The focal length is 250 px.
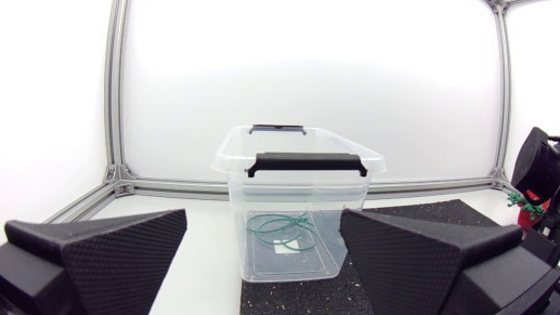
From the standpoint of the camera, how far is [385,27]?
0.582 m

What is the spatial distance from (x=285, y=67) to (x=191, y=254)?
1.561 ft

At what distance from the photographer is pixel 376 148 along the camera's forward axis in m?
0.659

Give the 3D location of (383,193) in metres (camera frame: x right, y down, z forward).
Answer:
(0.294, 0.102, 0.646)

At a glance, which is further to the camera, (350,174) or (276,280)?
(276,280)

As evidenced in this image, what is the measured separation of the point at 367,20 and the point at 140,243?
715mm

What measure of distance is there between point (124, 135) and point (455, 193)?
104.7cm

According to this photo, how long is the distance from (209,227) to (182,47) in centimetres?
44.9

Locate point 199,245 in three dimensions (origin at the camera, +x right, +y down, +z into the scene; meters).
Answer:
(-0.137, 0.154, 0.391)

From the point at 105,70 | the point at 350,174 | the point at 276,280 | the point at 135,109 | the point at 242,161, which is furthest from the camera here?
the point at 135,109

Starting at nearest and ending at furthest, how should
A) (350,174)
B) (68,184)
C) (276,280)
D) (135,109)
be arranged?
(350,174) → (276,280) → (68,184) → (135,109)

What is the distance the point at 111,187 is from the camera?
51.5cm

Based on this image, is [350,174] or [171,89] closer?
[350,174]

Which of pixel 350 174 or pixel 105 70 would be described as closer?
pixel 350 174

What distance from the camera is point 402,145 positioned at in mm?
664

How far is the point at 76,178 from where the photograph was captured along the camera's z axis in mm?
409

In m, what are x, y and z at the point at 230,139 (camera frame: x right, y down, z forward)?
(-0.072, -0.026, 0.347)

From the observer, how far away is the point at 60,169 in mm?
352

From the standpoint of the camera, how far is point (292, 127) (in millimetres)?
506

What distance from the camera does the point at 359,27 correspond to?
0.578 metres

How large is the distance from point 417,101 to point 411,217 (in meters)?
0.351

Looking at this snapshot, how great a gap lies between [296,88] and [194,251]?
0.445 meters

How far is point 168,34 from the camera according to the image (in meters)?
0.538
